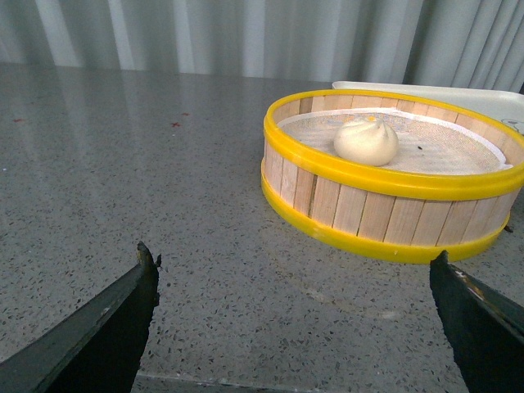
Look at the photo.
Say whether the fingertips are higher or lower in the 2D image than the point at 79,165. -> In the 2D image, the fingertips appear lower than the point at 79,165.
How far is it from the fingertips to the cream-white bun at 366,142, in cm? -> I estimate 20.7 centimetres.
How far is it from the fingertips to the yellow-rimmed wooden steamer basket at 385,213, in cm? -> I estimate 12.7 centimetres.
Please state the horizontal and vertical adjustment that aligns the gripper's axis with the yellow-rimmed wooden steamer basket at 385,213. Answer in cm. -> Move the gripper 6.9 centimetres right and 4.4 centimetres down.
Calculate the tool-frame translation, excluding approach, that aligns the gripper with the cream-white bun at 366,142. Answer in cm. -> In the gripper's own frame, pointing the fingers straight at the cream-white bun at 366,142 calls for a shift of 8.0 centimetres right and 2.9 centimetres down.
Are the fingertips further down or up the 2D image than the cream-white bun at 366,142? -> The fingertips are further down in the 2D image.
